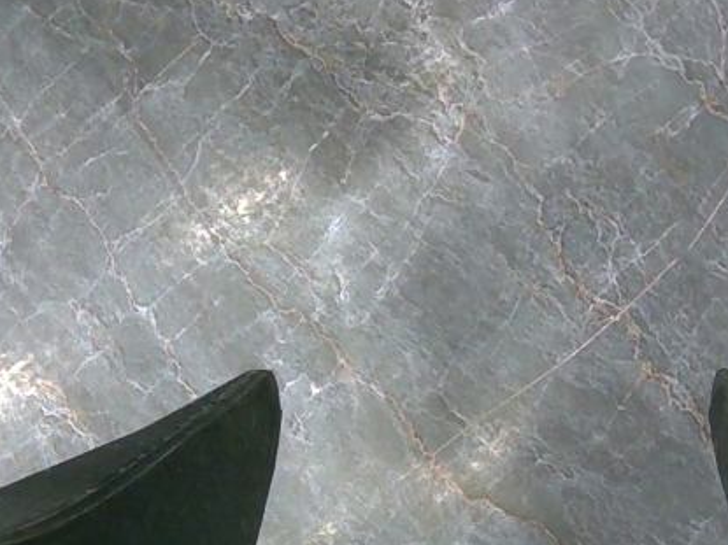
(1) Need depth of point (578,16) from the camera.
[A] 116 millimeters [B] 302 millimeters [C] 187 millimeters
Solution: C
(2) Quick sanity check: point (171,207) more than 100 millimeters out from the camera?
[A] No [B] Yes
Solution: B
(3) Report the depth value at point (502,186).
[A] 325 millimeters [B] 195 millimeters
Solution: B
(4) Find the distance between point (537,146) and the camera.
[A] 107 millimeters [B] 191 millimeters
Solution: B
